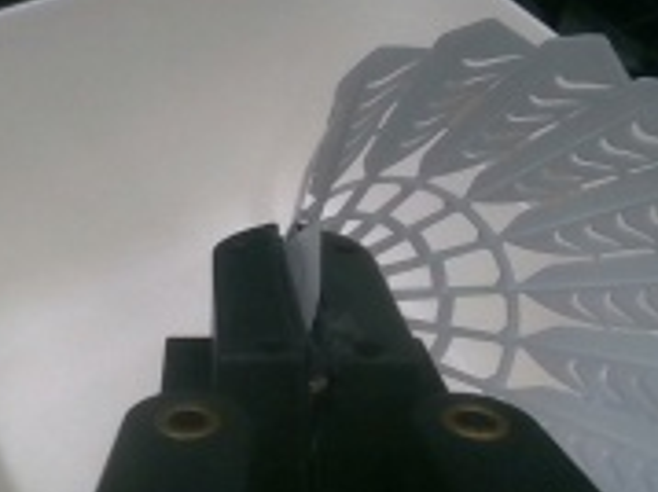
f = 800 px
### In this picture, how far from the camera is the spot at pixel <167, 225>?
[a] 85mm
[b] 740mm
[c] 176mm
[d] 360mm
d

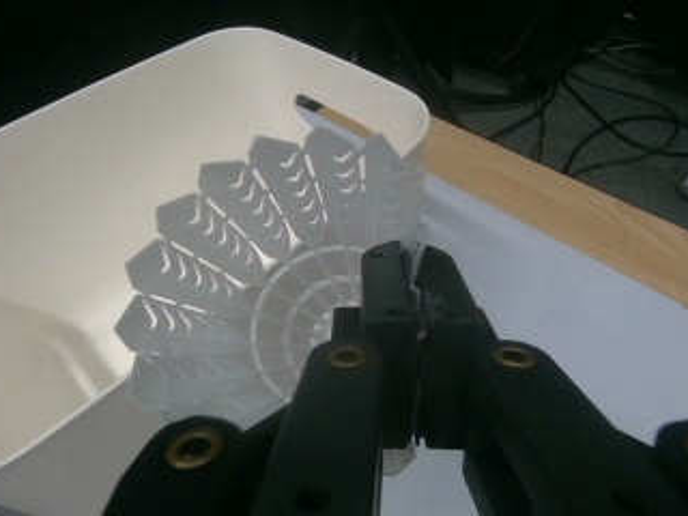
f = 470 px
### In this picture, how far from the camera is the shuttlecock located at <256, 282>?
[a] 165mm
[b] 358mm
a

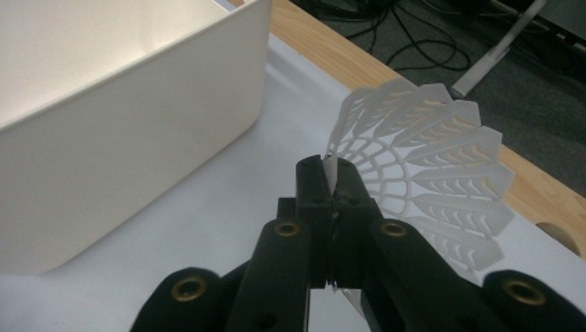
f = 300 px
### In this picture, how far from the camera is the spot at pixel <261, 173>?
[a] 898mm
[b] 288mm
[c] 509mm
b

